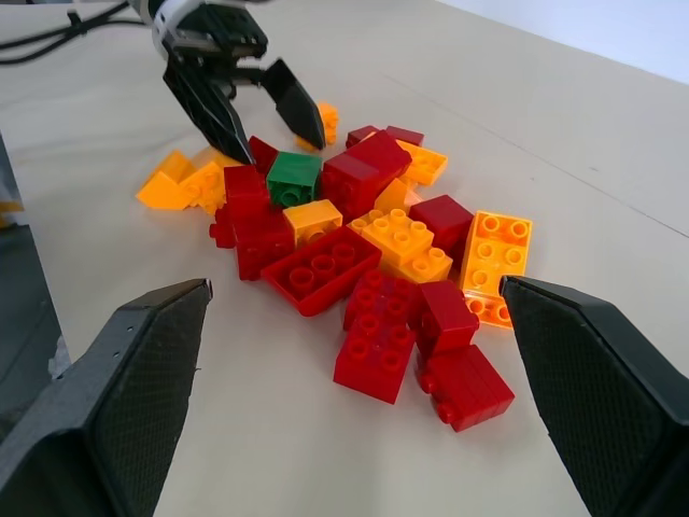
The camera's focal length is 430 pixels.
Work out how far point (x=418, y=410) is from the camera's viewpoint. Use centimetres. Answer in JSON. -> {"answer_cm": 19.7}
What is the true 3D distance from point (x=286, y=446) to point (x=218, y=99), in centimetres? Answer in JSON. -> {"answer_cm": 20.3}
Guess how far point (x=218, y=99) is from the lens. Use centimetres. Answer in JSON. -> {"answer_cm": 26.2}
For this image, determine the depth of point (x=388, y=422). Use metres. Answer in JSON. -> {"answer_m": 0.191}
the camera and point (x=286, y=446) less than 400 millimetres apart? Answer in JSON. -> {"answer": true}
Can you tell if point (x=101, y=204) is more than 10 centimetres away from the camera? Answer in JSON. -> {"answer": true}
